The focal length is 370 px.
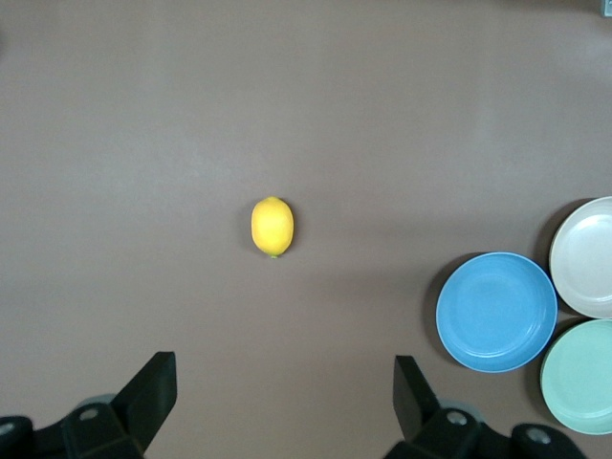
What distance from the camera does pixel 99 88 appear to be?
56.5 cm

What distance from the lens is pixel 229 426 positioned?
2.008ft

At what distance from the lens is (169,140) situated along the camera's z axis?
1.882 ft

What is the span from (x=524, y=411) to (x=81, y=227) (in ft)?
2.584

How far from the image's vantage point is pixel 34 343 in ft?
1.945

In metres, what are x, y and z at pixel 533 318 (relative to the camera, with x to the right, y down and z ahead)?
(0.363, 0.138, 0.595)

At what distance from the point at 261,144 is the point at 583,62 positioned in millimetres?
526

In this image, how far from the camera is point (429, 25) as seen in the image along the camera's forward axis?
1.875ft

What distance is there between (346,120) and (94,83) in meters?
0.393

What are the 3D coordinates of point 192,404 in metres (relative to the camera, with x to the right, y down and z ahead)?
(-0.192, 0.281, 0.607)

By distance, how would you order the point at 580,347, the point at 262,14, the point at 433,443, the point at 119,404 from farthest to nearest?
1. the point at 580,347
2. the point at 262,14
3. the point at 119,404
4. the point at 433,443

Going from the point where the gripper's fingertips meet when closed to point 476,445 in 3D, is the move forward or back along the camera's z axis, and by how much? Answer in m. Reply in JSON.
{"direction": "back", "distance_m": 0.068}

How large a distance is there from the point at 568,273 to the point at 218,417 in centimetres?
61.8

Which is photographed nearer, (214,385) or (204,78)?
(204,78)

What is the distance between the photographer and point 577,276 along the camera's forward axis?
23.35 inches

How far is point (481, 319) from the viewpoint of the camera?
59.8 centimetres

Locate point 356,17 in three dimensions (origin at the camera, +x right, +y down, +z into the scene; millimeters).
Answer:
(73, -333, 568)

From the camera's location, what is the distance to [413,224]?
0.594 meters

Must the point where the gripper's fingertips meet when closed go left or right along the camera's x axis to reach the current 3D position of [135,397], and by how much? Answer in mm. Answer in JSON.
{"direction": "left", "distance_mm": 44}

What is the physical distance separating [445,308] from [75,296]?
1.938ft

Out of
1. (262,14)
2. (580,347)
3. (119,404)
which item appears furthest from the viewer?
(580,347)

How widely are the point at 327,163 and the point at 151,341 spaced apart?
403 millimetres

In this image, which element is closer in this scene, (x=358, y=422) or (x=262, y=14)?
(x=262, y=14)

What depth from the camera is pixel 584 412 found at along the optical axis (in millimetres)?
609

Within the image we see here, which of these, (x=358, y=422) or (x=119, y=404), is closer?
(x=119, y=404)

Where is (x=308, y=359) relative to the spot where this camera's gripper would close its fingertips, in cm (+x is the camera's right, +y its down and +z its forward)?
(0.9, 14.3, 44.2)

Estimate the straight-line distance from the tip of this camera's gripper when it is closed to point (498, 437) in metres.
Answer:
0.088
